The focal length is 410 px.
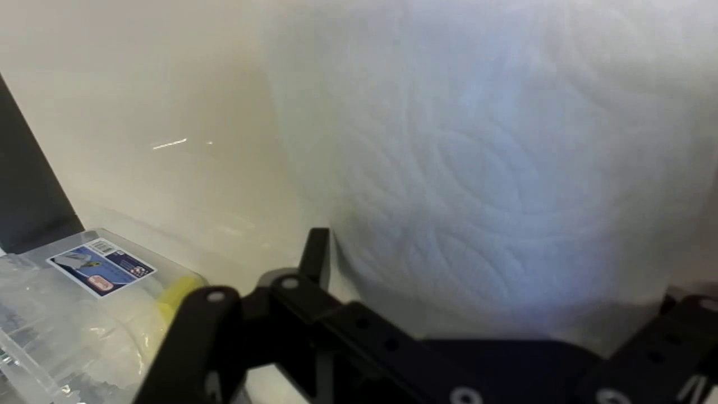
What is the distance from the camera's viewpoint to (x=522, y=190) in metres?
0.134

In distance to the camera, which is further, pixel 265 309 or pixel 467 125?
pixel 467 125

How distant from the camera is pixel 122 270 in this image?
0.321 m

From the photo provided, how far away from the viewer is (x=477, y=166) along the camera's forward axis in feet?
0.461

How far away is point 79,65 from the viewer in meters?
0.261

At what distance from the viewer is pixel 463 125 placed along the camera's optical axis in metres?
0.135

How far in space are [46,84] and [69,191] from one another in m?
0.124

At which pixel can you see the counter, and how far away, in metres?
(169, 101), 0.229 metres

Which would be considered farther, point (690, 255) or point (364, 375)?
point (690, 255)

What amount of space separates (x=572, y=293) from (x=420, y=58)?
0.094 metres

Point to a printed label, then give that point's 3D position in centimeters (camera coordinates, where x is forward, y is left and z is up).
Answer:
(101, 266), at (32.5, 20.5, -4.9)

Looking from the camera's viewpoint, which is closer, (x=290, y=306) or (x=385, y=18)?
(x=290, y=306)

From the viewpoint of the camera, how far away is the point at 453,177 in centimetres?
14.8

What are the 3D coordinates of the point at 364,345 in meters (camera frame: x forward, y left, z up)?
(0.084, -0.001, -0.029)

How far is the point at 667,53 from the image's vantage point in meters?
0.099

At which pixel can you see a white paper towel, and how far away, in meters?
[482, 157], 0.137 meters

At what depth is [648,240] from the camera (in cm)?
12.4

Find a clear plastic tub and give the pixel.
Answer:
(148, 283)

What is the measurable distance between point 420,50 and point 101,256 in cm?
32.4

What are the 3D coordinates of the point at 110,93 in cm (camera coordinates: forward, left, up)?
(25.8, 15.7, 6.9)

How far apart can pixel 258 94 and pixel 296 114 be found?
27mm
